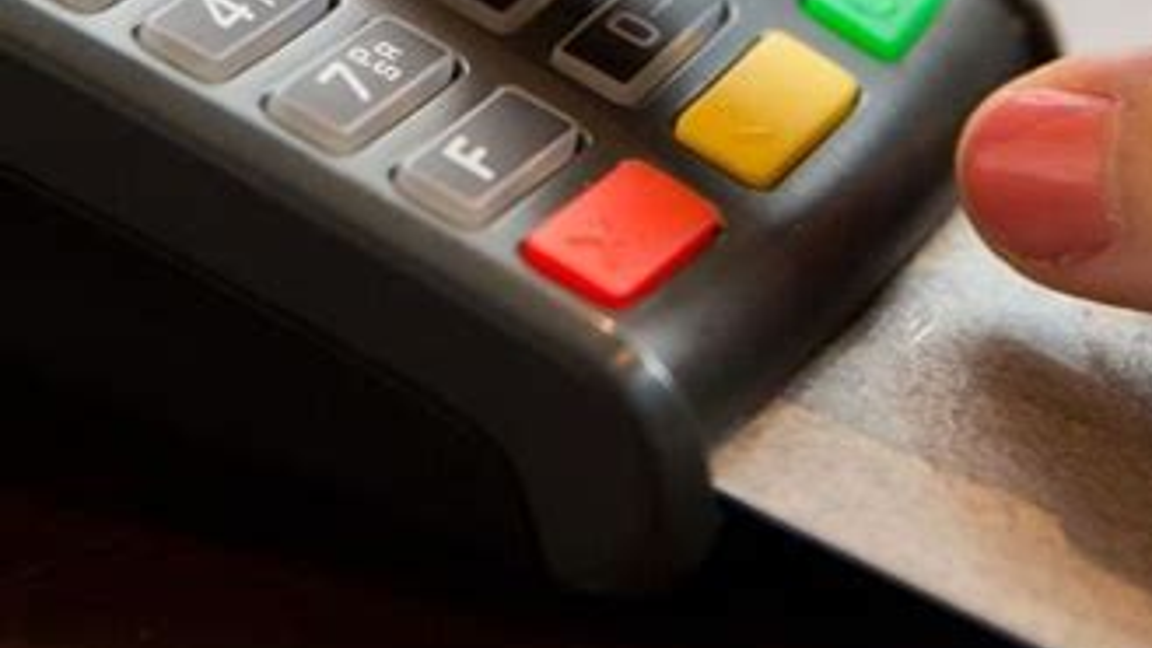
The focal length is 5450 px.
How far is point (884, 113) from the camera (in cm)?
43.3
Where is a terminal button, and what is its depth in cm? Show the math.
Position in the image: (621, 236)
Opposite edges: (530, 264), (712, 204)
Apparent size = √((712 - 530)² + (264 - 204)²) = 192 px
Physical size ≈ 1.4 cm
Depth = focal length · physical size / apparent size = 5450 · 1.4 / 192 = 39.7 cm
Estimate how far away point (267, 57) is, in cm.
40.8
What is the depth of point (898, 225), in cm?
42.7
